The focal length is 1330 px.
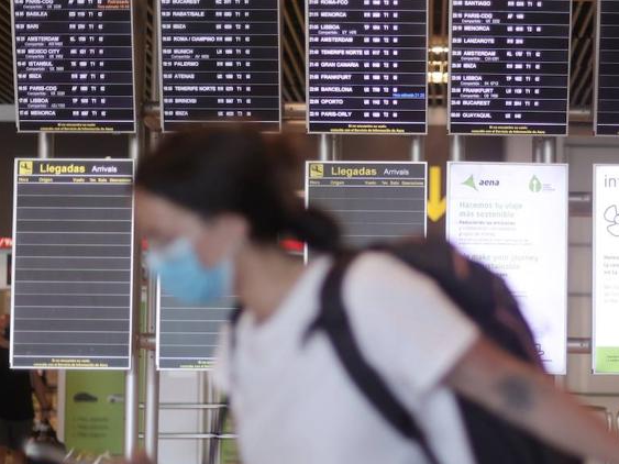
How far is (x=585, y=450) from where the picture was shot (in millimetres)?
1729

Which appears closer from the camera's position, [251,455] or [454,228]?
[251,455]

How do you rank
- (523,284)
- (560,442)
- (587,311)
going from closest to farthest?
(560,442), (523,284), (587,311)

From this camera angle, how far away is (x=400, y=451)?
186cm

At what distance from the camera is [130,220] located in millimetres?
6119

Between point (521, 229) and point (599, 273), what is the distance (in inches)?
16.1

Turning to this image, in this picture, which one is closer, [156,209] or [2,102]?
[156,209]

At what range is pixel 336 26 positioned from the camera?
6093mm

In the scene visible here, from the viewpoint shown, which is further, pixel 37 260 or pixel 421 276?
pixel 37 260

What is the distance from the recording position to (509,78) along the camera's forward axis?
5.99 meters

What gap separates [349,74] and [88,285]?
1530 millimetres

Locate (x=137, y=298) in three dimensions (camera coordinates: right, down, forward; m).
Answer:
(-0.78, 0.30, 6.13)

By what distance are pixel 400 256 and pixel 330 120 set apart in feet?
13.8

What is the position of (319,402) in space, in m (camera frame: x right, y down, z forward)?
(0.01, 0.24, 1.84)

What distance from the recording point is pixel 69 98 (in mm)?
6141

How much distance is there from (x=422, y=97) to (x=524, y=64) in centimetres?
49

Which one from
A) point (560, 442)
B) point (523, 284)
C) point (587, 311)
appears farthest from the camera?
point (587, 311)

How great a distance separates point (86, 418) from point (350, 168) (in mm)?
8347

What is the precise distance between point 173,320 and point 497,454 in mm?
4428

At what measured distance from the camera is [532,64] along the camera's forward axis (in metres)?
6.01

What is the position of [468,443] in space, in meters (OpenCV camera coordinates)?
(0.22, 0.30, 1.86)

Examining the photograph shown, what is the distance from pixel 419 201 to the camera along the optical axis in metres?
6.12

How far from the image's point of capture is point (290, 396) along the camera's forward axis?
186 centimetres
